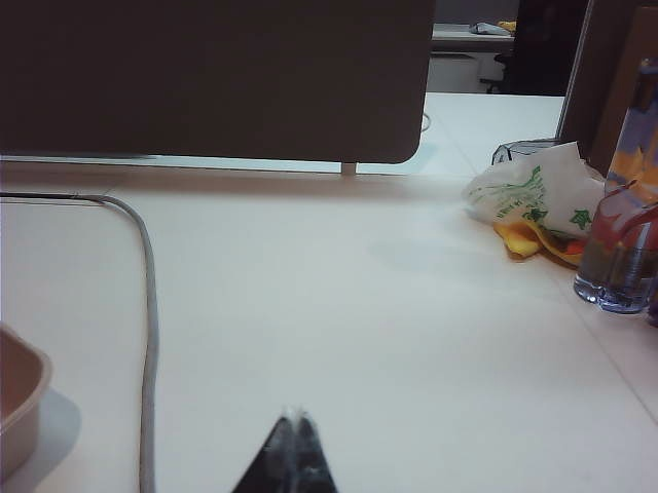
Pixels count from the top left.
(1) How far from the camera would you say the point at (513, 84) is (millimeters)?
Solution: 3228
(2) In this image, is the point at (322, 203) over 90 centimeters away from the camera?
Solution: no
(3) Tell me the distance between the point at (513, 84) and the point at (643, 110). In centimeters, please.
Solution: 319.8
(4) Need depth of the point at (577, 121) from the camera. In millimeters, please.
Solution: 656
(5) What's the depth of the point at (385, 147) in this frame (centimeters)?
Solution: 67.9
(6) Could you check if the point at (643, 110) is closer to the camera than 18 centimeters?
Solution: no
